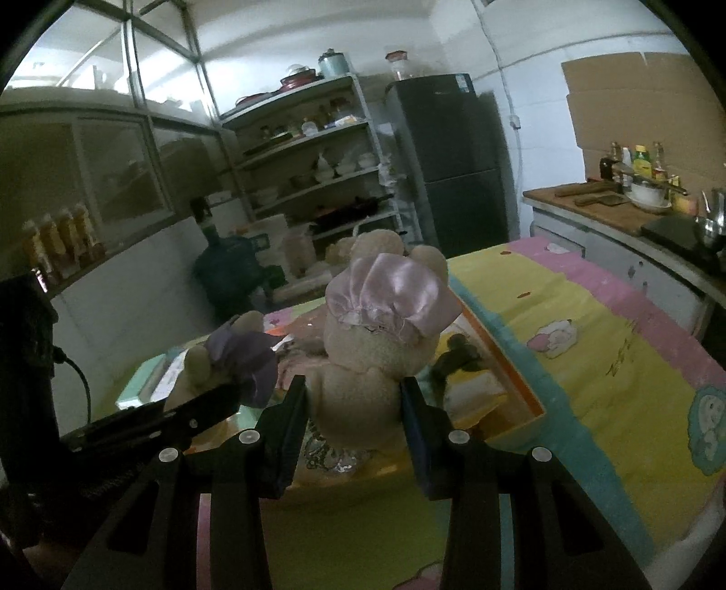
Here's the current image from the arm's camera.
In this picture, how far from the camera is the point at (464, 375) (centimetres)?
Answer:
19.1
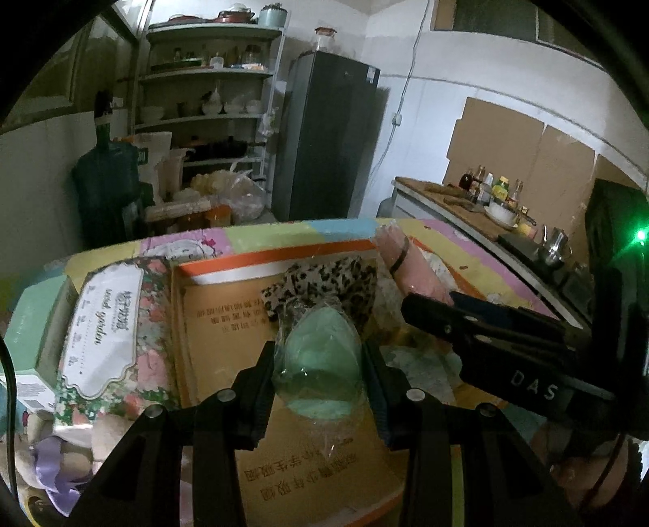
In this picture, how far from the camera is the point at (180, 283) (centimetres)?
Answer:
20.2
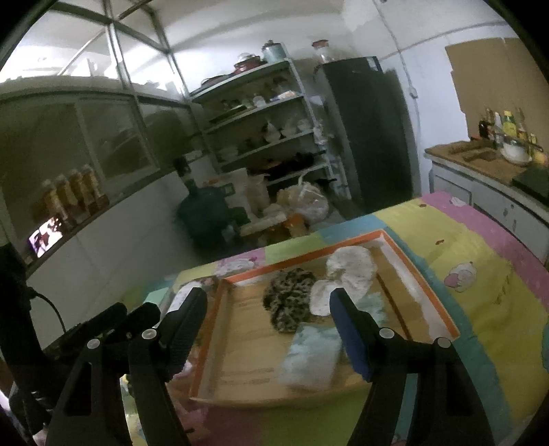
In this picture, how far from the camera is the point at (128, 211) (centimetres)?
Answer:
69.2
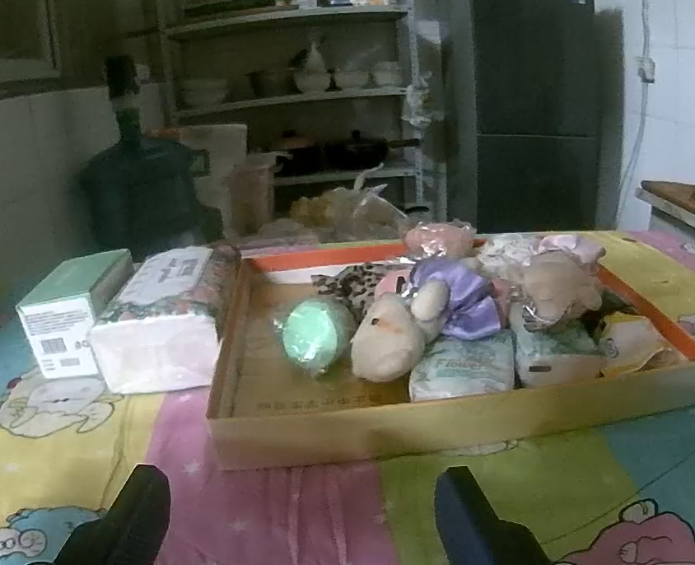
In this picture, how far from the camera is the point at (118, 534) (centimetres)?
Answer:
7.9
